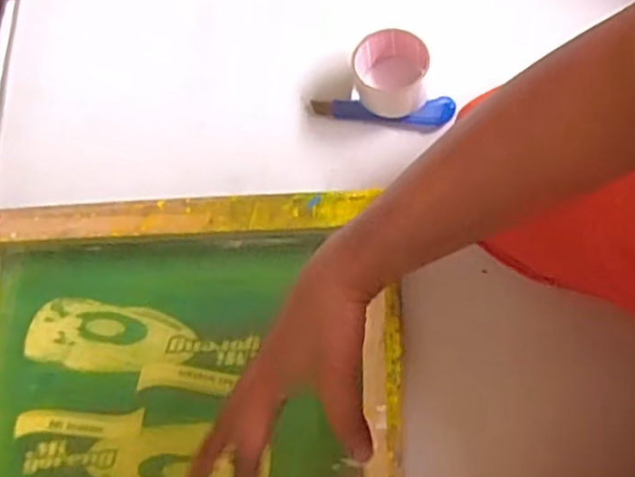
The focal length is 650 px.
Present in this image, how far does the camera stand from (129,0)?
755 millimetres

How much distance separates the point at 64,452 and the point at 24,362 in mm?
101

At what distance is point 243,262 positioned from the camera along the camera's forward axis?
679mm

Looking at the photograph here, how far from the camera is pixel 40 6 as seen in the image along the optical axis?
0.77 m

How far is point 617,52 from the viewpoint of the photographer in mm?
340

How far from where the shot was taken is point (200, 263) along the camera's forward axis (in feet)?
2.27

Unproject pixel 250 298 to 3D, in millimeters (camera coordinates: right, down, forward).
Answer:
(-65, 58, 674)

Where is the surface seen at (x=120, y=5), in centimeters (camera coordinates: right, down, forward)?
(-22.5, -27.2, 75.6)

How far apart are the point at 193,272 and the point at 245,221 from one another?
0.09 metres

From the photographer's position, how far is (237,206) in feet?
2.16

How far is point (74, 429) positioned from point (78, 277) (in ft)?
0.49

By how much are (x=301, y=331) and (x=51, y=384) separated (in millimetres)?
381

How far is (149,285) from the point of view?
2.300 feet

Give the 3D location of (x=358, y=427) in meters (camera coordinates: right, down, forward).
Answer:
(0.029, 0.122, 0.440)

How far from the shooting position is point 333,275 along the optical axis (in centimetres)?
42.9

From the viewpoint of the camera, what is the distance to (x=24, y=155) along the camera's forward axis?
2.444 ft

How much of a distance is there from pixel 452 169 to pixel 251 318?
12.97 inches

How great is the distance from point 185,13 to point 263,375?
0.48 m
